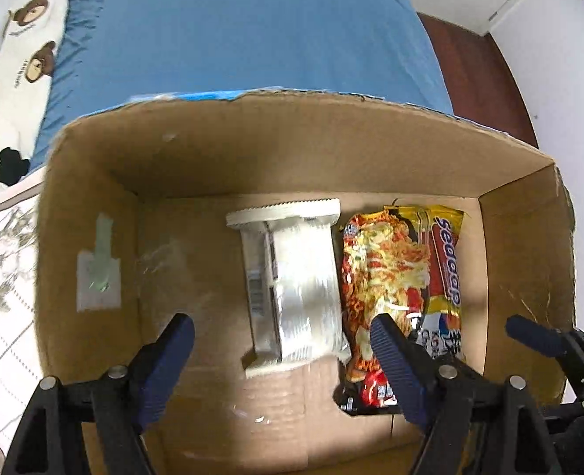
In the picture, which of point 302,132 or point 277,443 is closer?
point 302,132

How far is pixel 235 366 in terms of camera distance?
17.4cm

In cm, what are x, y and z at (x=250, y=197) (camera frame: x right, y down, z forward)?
(-3.0, -2.9, 19.1)

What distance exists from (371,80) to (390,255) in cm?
56.9

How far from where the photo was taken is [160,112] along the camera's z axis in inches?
3.55

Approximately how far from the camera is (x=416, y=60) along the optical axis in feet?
1.900

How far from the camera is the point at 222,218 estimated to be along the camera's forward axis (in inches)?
7.35

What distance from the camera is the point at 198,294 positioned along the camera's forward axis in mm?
176

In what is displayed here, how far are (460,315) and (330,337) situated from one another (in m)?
0.102

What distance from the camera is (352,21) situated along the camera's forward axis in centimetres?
56.1

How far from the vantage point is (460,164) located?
15.8cm

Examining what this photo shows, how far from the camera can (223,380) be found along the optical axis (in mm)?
171

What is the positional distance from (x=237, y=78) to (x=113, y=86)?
0.333m

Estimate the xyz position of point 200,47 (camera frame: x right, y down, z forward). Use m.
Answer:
(-0.221, -0.474, 0.520)

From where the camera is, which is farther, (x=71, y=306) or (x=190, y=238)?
(x=190, y=238)

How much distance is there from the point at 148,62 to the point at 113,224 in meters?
0.627

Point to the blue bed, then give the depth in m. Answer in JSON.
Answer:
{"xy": [243, 23], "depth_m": 0.532}

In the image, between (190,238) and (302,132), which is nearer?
(302,132)
